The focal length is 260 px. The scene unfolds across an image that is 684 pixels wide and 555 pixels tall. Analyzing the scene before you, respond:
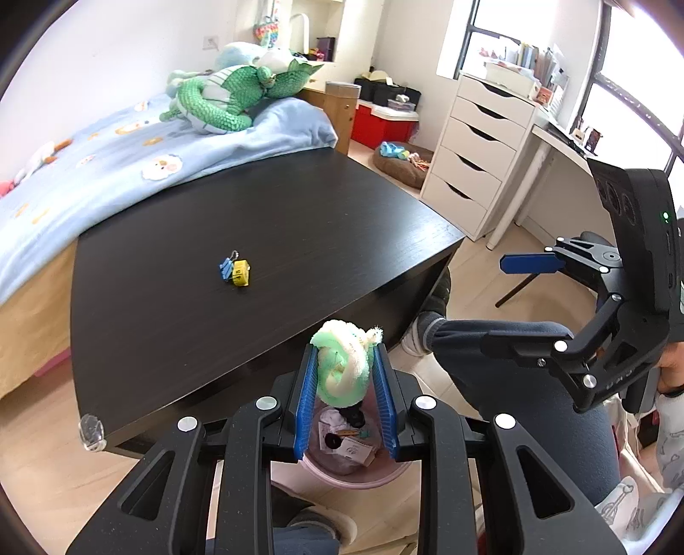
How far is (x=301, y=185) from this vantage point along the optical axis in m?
0.429

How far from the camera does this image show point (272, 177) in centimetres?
43.9

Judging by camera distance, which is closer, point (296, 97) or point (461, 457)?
point (461, 457)

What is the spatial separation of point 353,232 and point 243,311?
0.609 feet

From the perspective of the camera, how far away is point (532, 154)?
2.459 ft

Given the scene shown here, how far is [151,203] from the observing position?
35.4 cm

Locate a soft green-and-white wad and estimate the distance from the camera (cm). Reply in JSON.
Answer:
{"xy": [344, 367], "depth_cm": 10.5}

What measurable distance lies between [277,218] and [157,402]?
283 millimetres

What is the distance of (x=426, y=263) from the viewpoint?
360 mm

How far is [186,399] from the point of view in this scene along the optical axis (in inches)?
7.59

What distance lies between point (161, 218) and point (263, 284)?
23.5 centimetres

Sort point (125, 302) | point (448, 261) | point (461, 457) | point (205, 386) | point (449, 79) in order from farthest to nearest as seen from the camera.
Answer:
point (449, 79) > point (448, 261) > point (125, 302) > point (205, 386) > point (461, 457)

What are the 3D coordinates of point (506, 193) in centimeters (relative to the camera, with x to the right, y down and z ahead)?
(67.6, -40.1, 89.6)

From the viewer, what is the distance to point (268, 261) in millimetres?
305

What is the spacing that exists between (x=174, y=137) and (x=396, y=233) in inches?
25.85

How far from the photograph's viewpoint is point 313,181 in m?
0.444

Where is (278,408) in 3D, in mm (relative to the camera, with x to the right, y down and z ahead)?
(-21, 38, 76)

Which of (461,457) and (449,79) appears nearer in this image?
(461,457)
